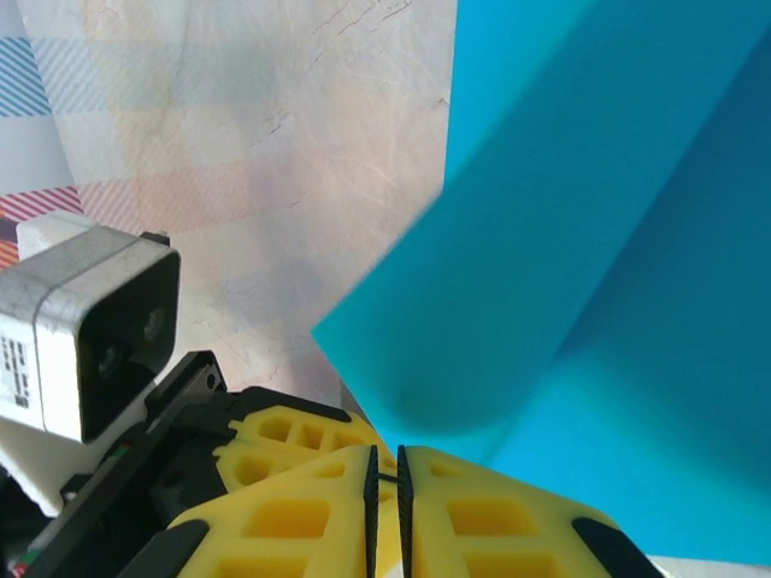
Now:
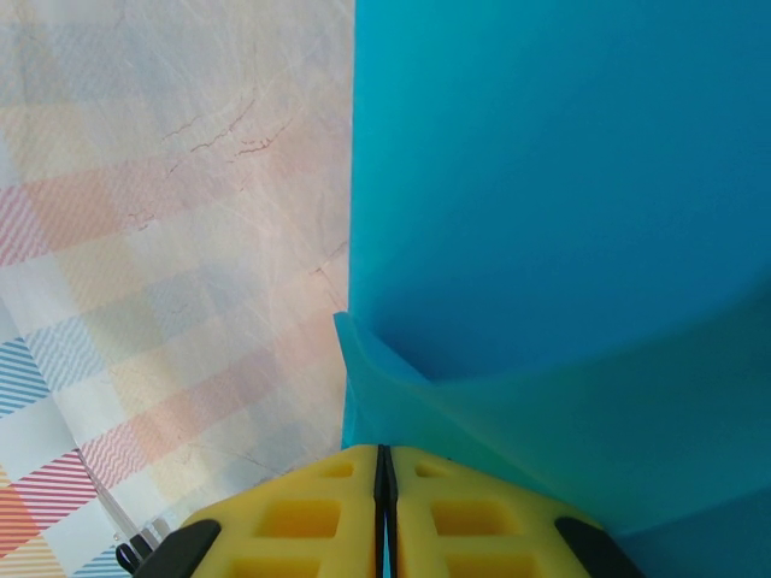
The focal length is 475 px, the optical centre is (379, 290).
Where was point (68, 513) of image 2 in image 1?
hidden
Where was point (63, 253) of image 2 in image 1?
[183, 192]
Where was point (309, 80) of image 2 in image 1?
out of view
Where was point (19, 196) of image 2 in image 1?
[150, 149]
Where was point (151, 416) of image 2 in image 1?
[241, 339]
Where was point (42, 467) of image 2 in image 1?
hidden
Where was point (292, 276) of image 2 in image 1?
[415, 118]
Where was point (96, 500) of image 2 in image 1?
hidden
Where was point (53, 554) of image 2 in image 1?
hidden
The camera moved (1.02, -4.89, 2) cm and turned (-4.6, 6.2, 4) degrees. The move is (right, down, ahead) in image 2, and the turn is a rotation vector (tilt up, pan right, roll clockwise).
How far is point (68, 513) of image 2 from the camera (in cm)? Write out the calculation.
Match in image 1: hidden, so can't triangulate
Depth by eye ≈ 64.7 cm
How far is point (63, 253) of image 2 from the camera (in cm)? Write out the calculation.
Match in image 1: (183, 192)
Lens distortion: small
With the camera's turn undone = (183, 192) rotated by (4.6, -6.2, -4) degrees = (107, 162)
Parallax in y = 162 − 253 = -91 px
Pixels from centre = 162 − 290 = -128 px
Depth = (focal length × move down − pixels from centre × move ahead) / parallax = (475 × (-4.89) − (-128) × 2) / (-91) = (-2322.75 − (-256)) / (-91) = -2066.75 / (-91) = 22.7 cm
